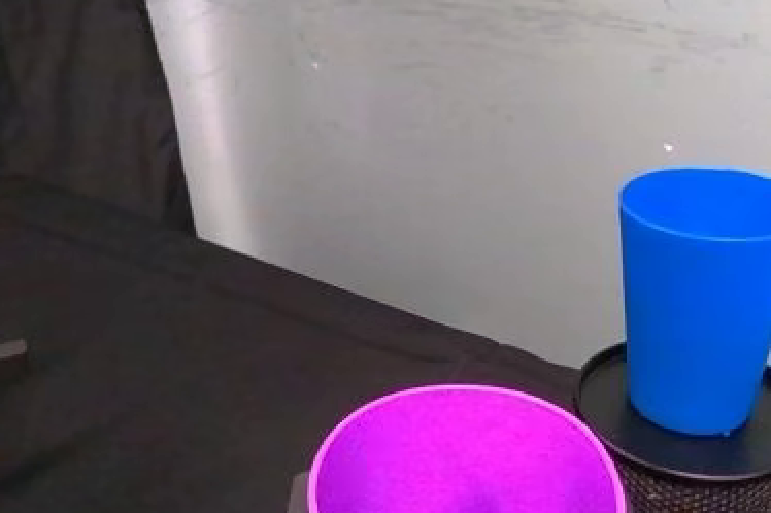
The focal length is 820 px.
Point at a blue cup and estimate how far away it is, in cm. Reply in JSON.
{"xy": [681, 283], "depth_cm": 25.8}
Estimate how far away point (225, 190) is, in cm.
109.0
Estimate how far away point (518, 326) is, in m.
0.884
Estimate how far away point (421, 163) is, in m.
0.876
